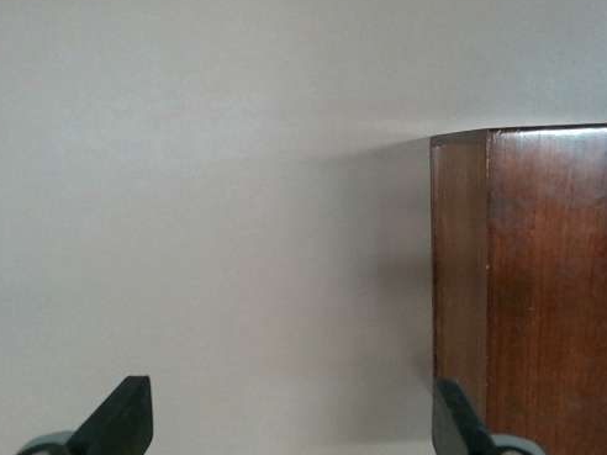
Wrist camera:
Along the gripper's axis, how far is the box near (x=590, y=318) ahead of the jaws?
Answer: Measured along the approach axis, the fingertips are short of the box near (x=590, y=318) by 238 millimetres.
Left/right offset of the box near (x=590, y=318) with respect to the end effector?
Answer: I need to move sideways to line up with the box near (x=590, y=318), and the move is 238 millimetres to the right.
